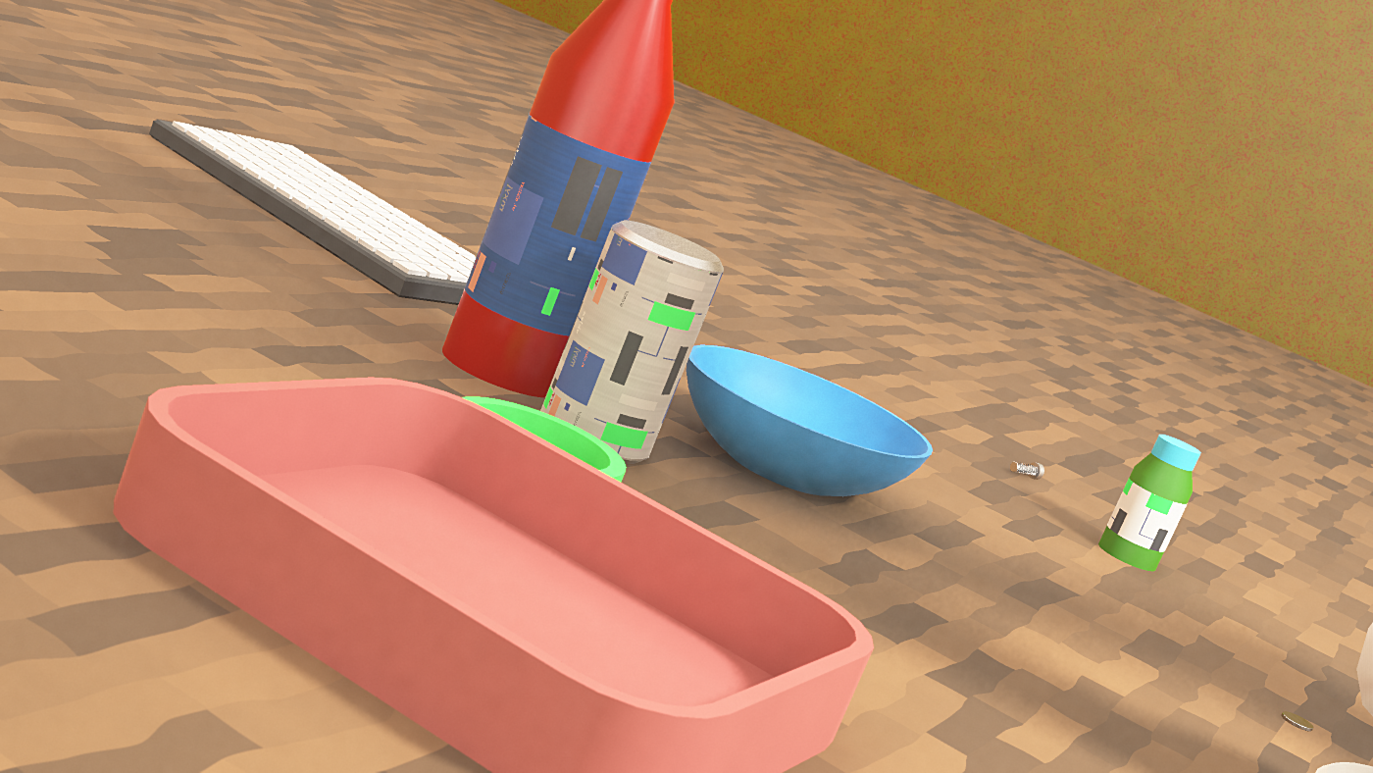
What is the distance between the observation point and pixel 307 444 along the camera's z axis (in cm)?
83.0

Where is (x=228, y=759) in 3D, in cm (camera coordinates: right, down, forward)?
(-13.9, 11.3, 57.9)

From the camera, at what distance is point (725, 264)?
6.070 ft

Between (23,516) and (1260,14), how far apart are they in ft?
9.867

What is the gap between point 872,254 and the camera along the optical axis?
236.7 centimetres

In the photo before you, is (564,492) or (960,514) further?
(960,514)

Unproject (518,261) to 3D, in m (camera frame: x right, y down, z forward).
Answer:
(-0.096, -0.072, 1.090)

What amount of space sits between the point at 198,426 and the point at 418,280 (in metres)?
0.471

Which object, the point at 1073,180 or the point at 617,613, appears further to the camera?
the point at 1073,180

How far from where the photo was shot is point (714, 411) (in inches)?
43.95

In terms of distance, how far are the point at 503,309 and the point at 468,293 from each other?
0.100ft

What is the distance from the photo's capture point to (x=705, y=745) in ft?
2.108

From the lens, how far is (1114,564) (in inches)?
50.19

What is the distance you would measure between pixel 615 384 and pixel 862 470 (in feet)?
0.547

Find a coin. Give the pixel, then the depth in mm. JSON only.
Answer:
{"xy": [1296, 721], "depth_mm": 1071}

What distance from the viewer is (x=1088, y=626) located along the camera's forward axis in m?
1.101

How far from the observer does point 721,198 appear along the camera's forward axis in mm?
2319

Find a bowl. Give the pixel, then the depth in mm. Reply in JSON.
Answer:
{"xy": [794, 443], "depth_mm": 1090}

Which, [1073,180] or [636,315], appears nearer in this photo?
[636,315]
